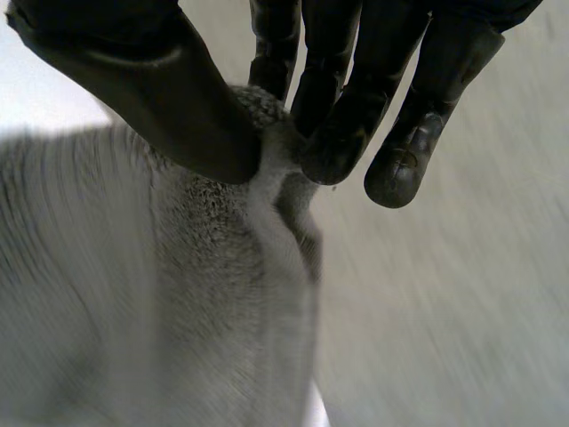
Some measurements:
From the lens, the point at 531,250 is about 49.9 cm away.
From where the picture was taken, the point at 557,111 is about 47.2 cm away.
The camera depth at the point at 492,323 is 52.2 cm.
The direct distance between the point at 452,404 and the point at 492,323 works out to 14.8 cm.
The estimated depth of the point at 545,206 from the camera is 48.8 cm.
The camera depth at the point at 449,381 is 54.7 cm.
The distance from the point at 545,206 to the point at 557,111 is 13.0 cm.
From the viewpoint of this photo, the point at 452,404 is 55.0 cm away.
